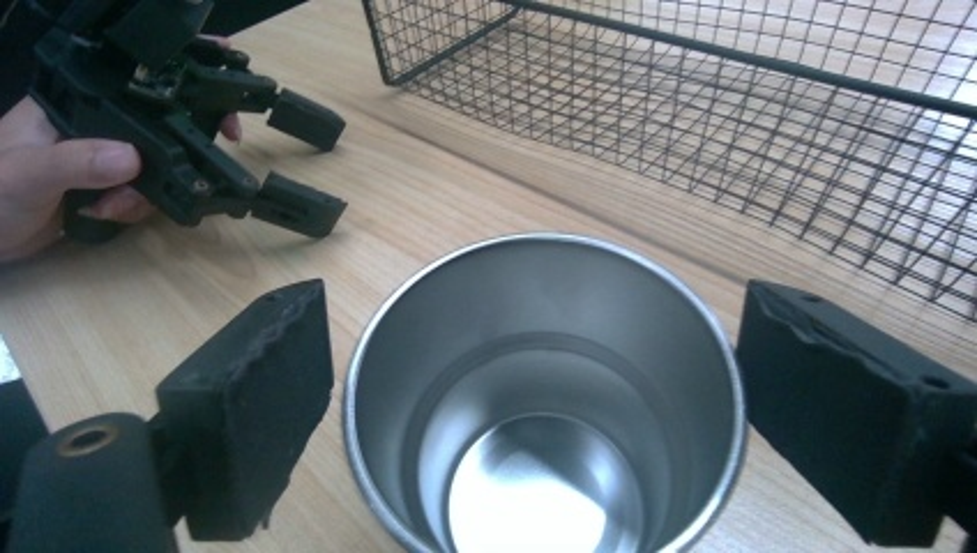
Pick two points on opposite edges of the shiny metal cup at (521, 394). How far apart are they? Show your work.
True span ≈ 6.7 cm
Opposite edges: (346, 394), (740, 394)
Apparent span = 740 − 346 = 394 px
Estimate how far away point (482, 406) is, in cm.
15.4
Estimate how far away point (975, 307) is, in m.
0.190
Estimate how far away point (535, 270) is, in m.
0.133
